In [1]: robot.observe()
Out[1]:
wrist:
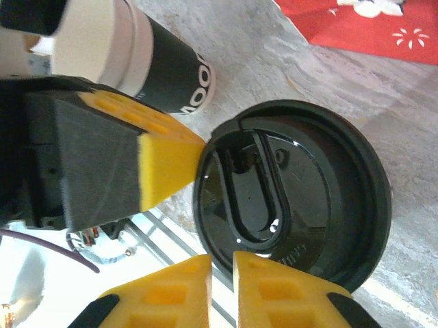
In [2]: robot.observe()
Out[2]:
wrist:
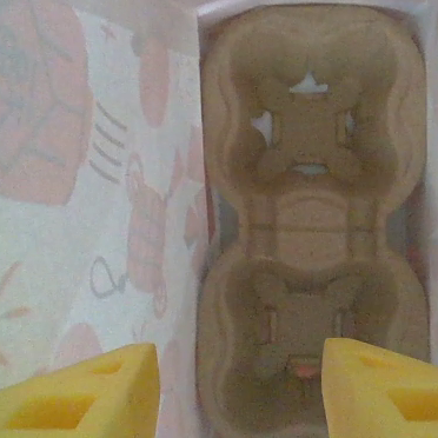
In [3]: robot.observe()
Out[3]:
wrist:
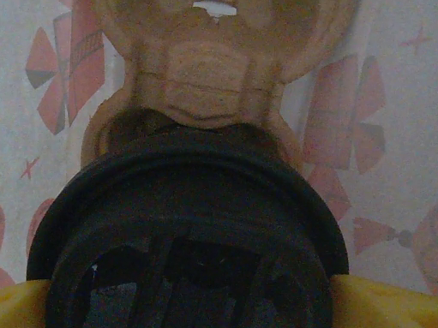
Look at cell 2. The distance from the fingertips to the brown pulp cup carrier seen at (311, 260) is 12.3 cm.
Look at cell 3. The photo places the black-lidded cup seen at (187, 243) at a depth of 7.4 cm.
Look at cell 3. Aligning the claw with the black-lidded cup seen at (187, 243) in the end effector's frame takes 0.1 cm left and 2.5 cm up.
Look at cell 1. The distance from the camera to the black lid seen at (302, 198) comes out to 9.5 cm.
